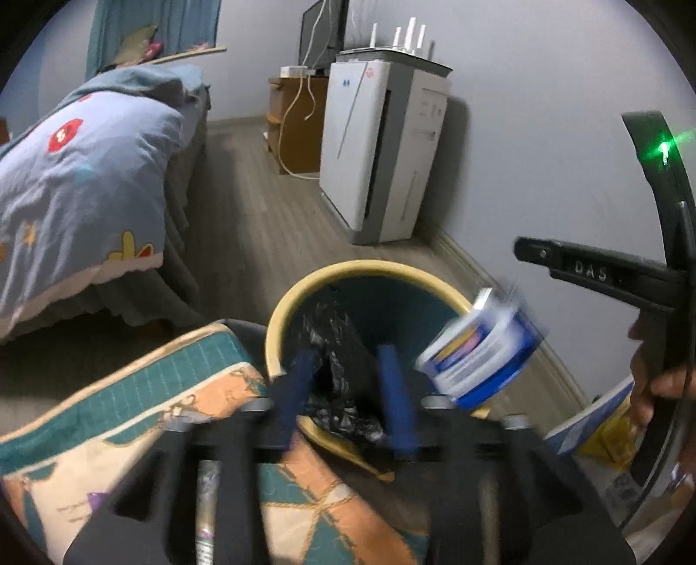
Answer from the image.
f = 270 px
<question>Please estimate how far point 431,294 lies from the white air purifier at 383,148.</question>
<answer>47.2 cm.</answer>
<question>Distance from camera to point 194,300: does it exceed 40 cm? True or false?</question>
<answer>True.</answer>
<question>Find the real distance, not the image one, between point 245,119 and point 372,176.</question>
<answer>239.3 cm.</answer>
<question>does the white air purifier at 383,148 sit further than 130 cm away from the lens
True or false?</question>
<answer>False.</answer>
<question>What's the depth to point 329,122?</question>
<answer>81.0 cm.</answer>
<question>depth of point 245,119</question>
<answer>223.8 cm.</answer>
